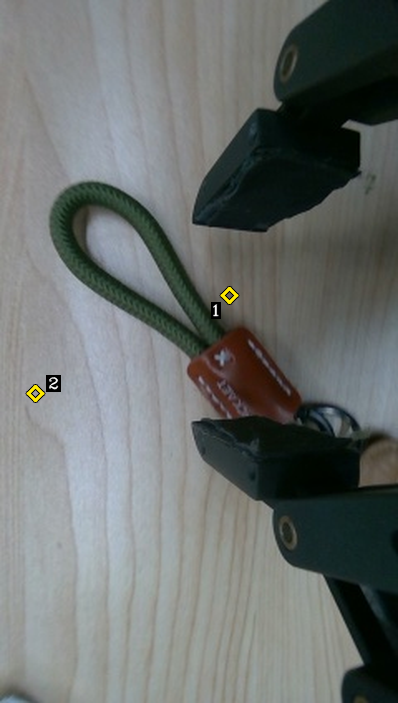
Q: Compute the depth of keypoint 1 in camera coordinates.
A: Around 4.8 inches.
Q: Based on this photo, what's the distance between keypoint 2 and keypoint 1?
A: I get 2.9 inches.
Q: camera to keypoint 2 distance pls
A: Somewhere near 4.9 inches.
